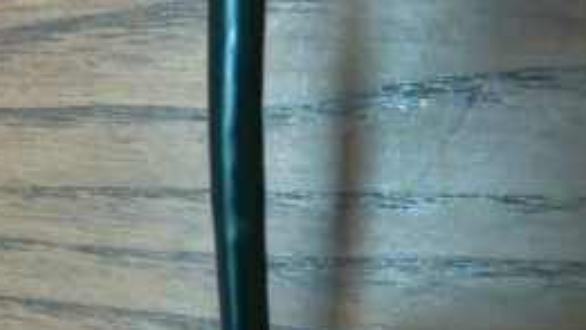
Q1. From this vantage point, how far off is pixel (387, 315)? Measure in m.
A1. Looks like 0.085 m.

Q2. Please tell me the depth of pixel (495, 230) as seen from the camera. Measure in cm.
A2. It's 8.0 cm away.

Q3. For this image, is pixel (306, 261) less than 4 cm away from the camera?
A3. No

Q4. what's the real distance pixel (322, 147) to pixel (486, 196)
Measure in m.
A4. 0.019 m or so.

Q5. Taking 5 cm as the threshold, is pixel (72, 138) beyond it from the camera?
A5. Yes

